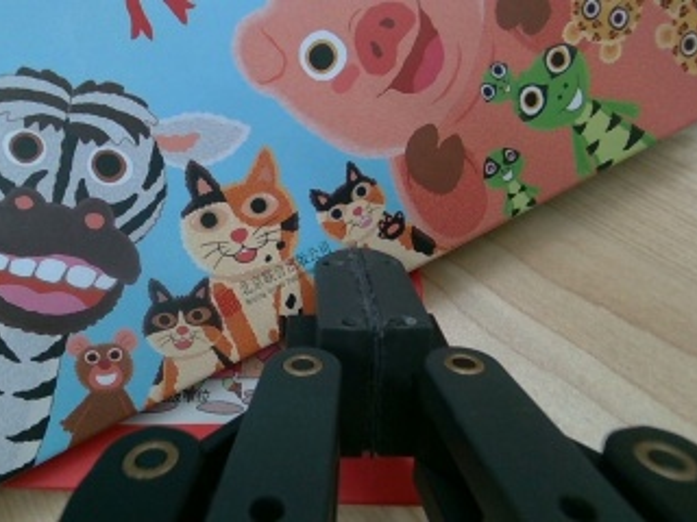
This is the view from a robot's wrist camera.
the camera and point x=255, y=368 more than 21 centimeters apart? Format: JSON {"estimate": false}
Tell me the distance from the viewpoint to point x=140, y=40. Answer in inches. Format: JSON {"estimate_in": 3.6}
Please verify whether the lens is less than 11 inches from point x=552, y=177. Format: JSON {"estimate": true}
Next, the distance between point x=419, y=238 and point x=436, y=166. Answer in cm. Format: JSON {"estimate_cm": 1.8}
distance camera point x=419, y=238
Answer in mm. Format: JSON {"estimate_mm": 117}
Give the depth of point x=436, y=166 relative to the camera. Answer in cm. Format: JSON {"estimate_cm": 11.4}
